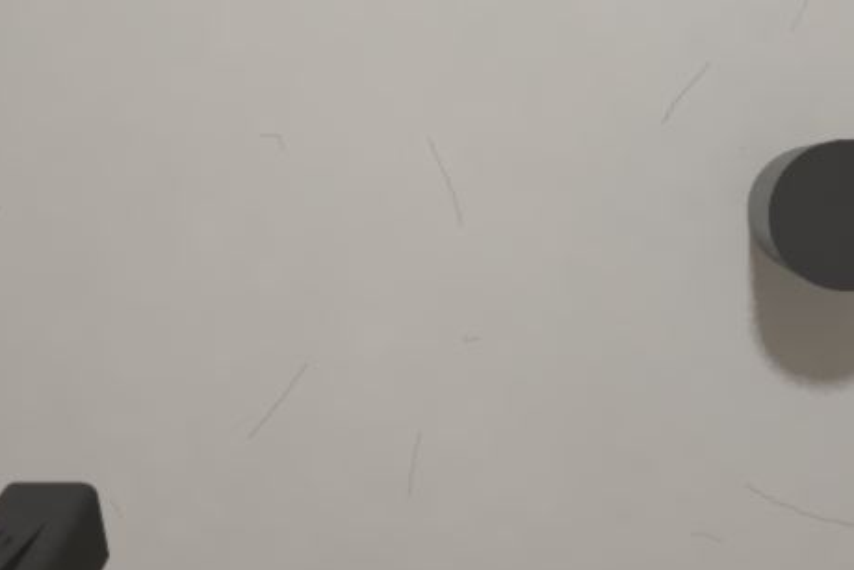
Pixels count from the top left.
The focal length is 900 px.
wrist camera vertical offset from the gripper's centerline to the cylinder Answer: up: 0.9 cm
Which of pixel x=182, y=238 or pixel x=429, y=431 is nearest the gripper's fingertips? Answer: pixel x=429, y=431
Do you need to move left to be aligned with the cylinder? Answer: no
